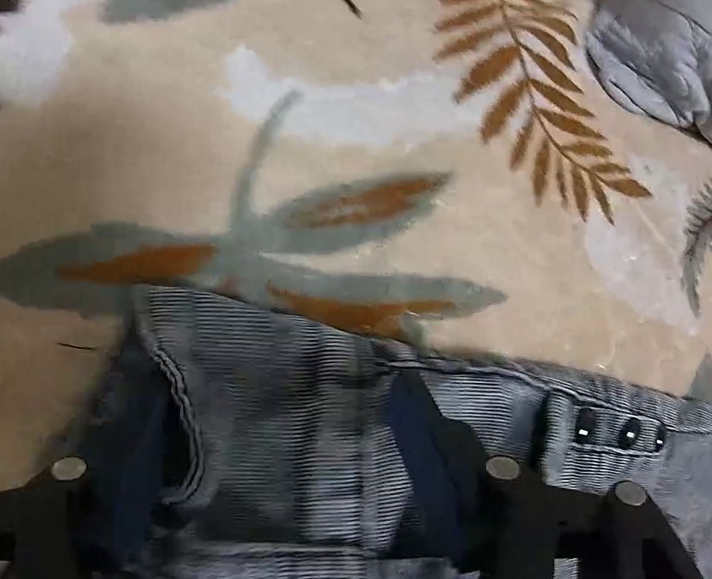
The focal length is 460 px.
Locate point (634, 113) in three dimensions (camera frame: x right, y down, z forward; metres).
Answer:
(0.195, -0.112, 0.255)

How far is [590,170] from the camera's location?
22.1cm

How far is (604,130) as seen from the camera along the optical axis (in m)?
0.236

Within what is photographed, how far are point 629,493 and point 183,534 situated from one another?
0.113 meters

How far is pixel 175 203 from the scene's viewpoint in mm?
143

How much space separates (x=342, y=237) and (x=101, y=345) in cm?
8.8

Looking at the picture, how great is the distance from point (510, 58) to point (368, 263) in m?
0.145

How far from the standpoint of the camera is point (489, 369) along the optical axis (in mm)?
156

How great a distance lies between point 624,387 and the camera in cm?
18.5

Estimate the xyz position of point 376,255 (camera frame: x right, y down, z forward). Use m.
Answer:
(0.007, -0.012, 0.161)

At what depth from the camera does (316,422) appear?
0.135m

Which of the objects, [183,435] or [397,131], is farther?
[397,131]

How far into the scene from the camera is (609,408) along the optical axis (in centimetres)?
17.4

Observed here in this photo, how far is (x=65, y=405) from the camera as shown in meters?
0.116

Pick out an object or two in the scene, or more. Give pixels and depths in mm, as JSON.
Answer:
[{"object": "grey-blue corduroy pants", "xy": [298, 421], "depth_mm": 133}]

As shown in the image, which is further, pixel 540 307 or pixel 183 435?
pixel 540 307

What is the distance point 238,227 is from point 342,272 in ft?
0.125

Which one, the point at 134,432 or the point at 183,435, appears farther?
the point at 183,435
